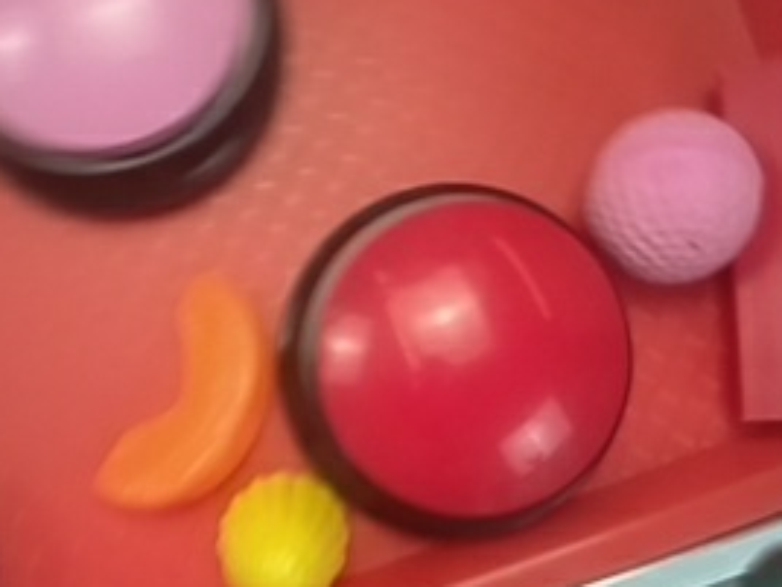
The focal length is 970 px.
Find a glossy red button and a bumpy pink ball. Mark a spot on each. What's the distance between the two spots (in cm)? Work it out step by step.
Glossy red button: pixel (465, 351), depth ≈ 21.3 cm
Bumpy pink ball: pixel (672, 191), depth ≈ 21.8 cm
Gap in the image plane ≈ 6.0 cm
Depth gap = 21.8 - 21.3 = 0.5 cm
Straight-line distance = sqrt(gap in the image plane^2 + depth gap^2) = sqrt(6.0^2 + 0.5^2) = 6.0 cm
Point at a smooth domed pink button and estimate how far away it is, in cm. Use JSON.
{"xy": [100, 16], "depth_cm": 21.6}
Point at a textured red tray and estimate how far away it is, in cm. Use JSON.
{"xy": [53, 407], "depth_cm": 24.4}
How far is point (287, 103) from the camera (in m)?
0.252
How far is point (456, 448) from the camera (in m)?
0.215
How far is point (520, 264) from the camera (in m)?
0.215
